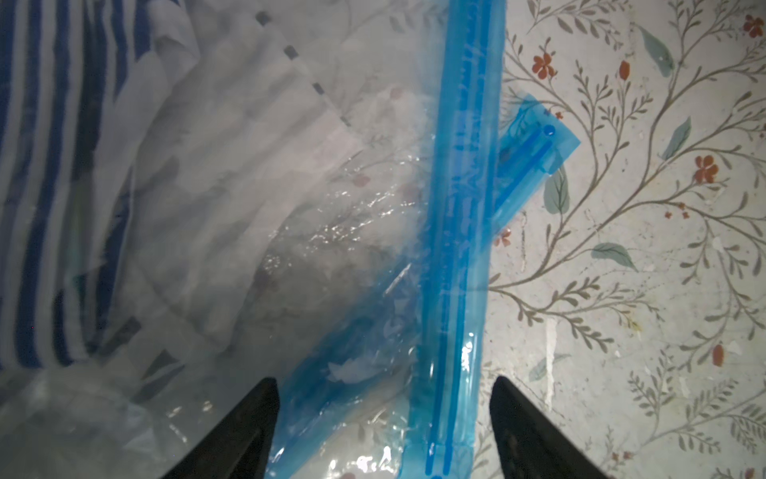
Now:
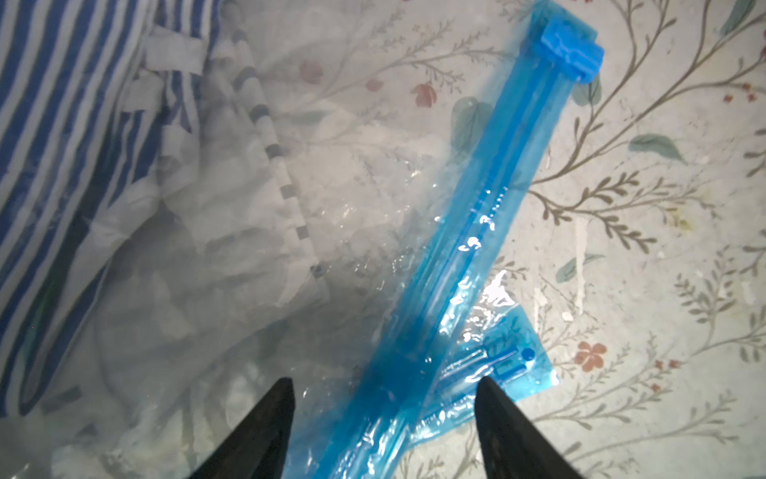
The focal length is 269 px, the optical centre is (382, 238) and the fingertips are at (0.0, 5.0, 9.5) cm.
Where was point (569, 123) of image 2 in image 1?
[541, 229]
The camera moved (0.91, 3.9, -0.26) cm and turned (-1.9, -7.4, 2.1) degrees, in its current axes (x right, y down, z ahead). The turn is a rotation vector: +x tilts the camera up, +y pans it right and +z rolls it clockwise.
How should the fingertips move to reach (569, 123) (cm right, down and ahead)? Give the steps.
Same point in image 1: (541, 229)
Lens distortion: small
Corrected for the turn = (541, 229) rotated by (1.9, 7.4, -2.1) degrees = (592, 212)
Disparity in y = 212 - 123 = 89 px
Pixels from centre = 212 - 238 = -26 px
Depth = (focal length × move down - pixels from centre × move ahead) / disparity = (269 × 3.9 - (-26) × (-0.26)) / 89 = (1049.1 - 6.76) / 89 = 1042.34 / 89 = 11.7 cm
Right of the camera ≈ 8.1 cm
Down from the camera ≈ -4.7 cm
From the fingertips = (right, down, depth) - fingertips = (8.1, -4.7, 11.7) - (0.0, 5.0, 9.5) = (8.1, -9.7, 2.2) cm
If I closed now, would that point be between the fingertips? no
